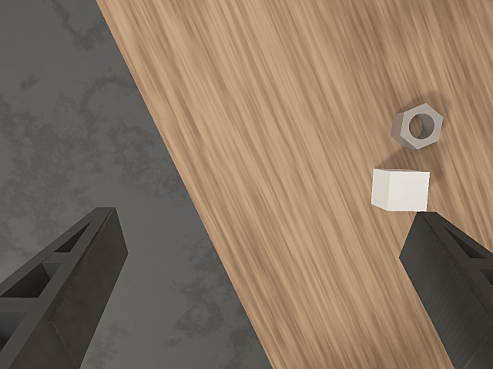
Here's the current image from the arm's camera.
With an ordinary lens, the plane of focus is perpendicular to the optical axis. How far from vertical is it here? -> roughly 83 degrees
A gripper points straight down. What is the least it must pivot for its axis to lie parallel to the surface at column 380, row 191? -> roughly 0 degrees
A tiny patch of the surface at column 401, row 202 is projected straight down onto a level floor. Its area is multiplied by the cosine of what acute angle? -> roughly 0 degrees
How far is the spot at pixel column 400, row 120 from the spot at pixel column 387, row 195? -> roughly 2.0 inches
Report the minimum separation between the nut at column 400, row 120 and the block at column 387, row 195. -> roughly 0.5 inches
